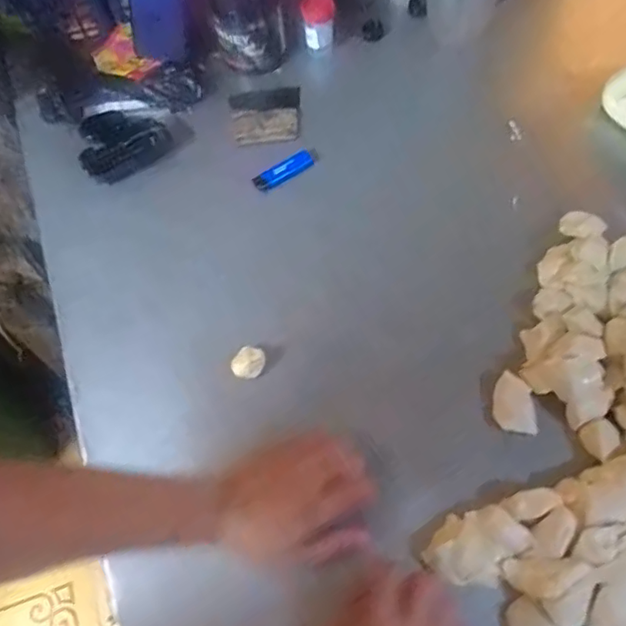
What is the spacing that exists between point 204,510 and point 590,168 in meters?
0.59

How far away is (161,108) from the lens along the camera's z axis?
78.7 centimetres

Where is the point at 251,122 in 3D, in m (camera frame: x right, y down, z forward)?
(-0.079, -0.247, 0.774)

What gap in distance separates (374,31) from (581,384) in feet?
1.90

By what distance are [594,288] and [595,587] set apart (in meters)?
0.28

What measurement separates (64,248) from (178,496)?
1.144 feet

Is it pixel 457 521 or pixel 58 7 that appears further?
pixel 58 7

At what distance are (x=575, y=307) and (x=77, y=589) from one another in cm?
122.0

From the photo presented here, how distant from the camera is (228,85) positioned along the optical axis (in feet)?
2.64

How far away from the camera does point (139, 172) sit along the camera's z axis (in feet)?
2.45

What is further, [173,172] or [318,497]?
[173,172]

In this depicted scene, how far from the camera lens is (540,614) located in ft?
1.57

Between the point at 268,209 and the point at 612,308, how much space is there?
0.39 metres

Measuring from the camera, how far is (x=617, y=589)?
0.47 m

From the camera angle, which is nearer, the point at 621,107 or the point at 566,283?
the point at 566,283

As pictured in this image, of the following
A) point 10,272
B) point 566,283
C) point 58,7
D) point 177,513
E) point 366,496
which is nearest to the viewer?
point 177,513

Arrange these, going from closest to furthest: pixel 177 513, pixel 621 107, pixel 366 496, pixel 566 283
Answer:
pixel 177 513
pixel 366 496
pixel 566 283
pixel 621 107

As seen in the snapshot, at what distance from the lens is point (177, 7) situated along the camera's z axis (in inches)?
31.85

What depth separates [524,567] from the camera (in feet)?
1.62

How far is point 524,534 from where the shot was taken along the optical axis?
1.649ft

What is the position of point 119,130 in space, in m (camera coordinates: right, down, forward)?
(-0.251, -0.237, 0.775)

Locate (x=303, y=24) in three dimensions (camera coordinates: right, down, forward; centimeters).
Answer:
(-1.3, -38.1, 78.9)

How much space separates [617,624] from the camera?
465 mm
